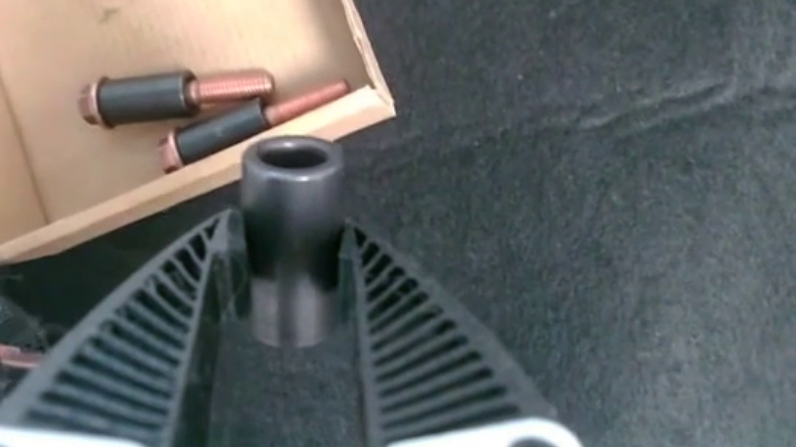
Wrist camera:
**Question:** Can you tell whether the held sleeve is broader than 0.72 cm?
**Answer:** yes

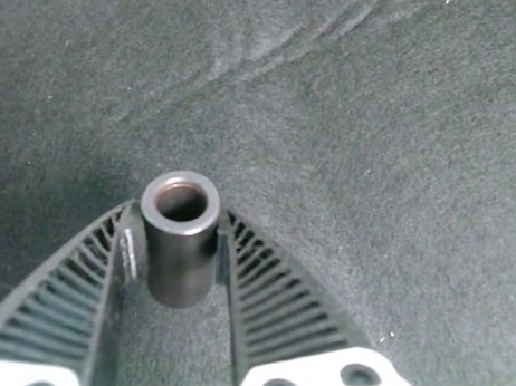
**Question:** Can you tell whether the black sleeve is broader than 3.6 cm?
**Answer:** no

